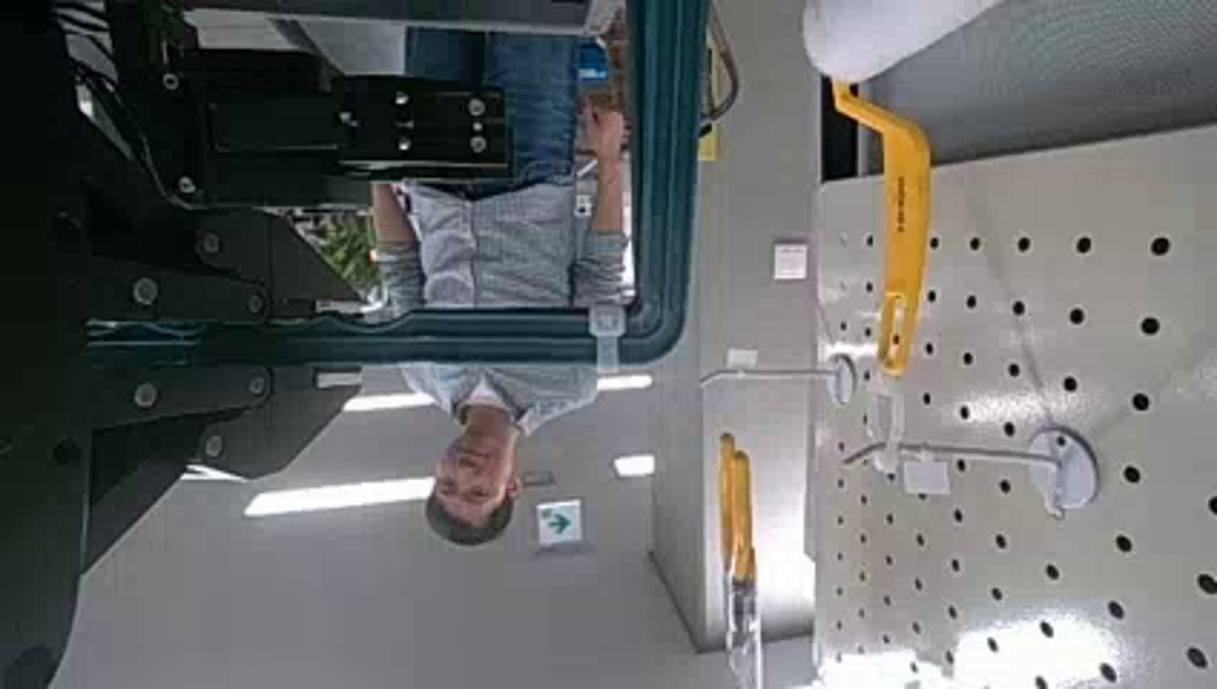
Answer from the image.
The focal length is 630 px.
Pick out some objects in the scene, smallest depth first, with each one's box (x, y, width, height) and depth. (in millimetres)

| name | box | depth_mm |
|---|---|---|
| yellow handled tool | [832, 80, 98, 299] | 226 |
| white pegboard | [809, 129, 408, 560] | 253 |
| metal pegboard hook | [841, 428, 258, 89] | 263 |
| yellow handled tool | [720, 433, 38, 150] | 422 |
| metal pegboard hook | [700, 353, 158, 55] | 434 |
| fluorescent ceiling light | [244, 477, 189, 40] | 3127 |
| fluorescent ceiling light | [614, 454, 40, 25] | 3398 |

